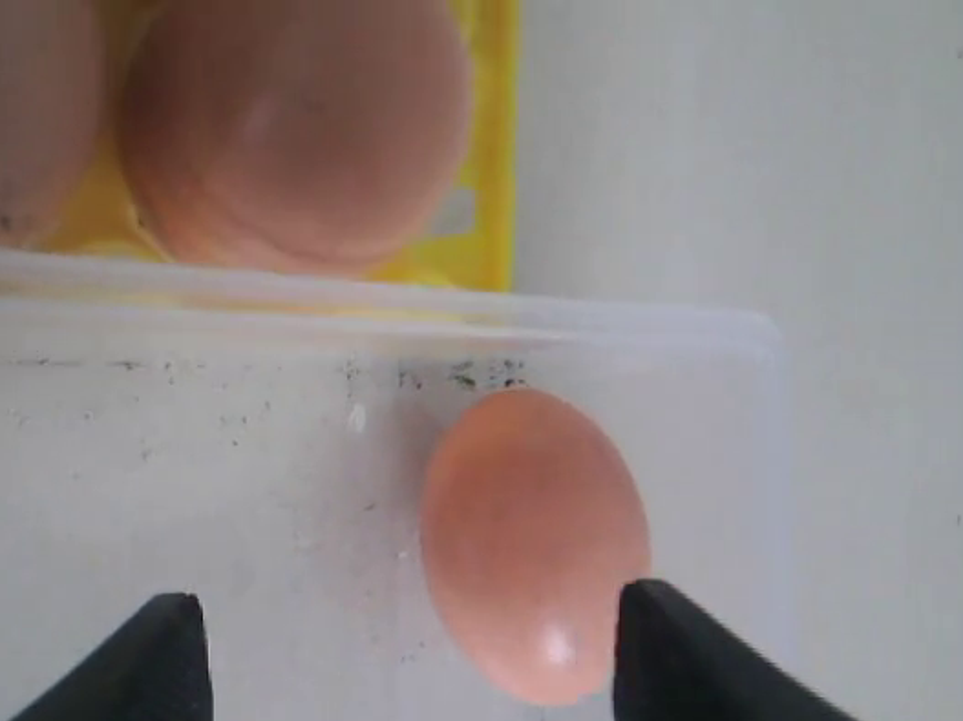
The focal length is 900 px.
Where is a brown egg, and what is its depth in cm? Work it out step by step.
Position in the image: (534, 519)
Opposite edges: (482, 671), (578, 411)
Span in pixels = sqrt((578 - 482)^2 + (671 - 411)^2) = 277 px
Actual span ≈ 4.9 cm
Depth = focal length * actual span / span in pixels = 900 * 4.9 / 277 = 15.9 cm
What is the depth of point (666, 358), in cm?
23.8
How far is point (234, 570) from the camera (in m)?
0.17
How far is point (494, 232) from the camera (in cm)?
15.7
